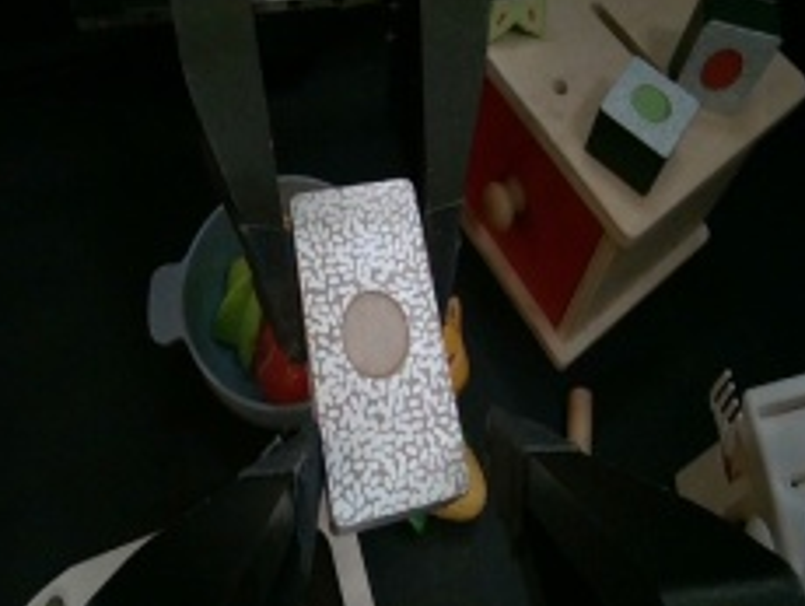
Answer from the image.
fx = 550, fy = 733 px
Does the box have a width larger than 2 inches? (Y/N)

N

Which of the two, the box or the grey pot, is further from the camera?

the grey pot

